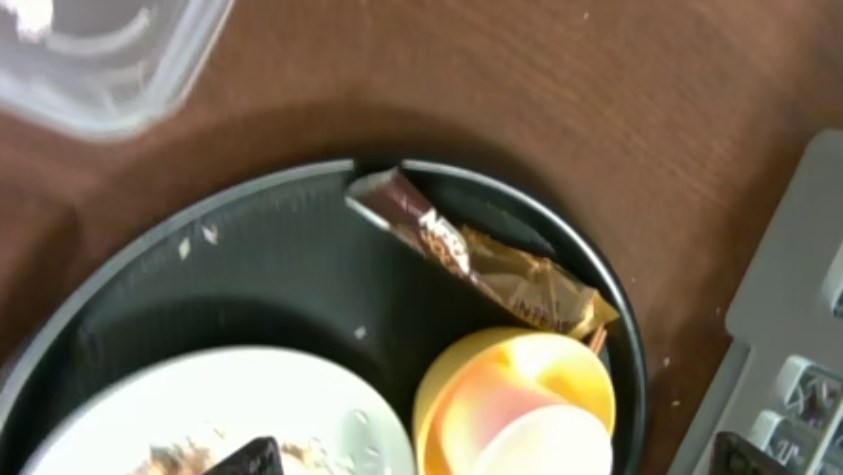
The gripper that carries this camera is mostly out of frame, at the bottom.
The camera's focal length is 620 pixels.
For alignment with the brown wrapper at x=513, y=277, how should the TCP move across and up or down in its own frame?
right: 7 mm, then down: 90 mm
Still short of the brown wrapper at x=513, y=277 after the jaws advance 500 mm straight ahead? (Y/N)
N
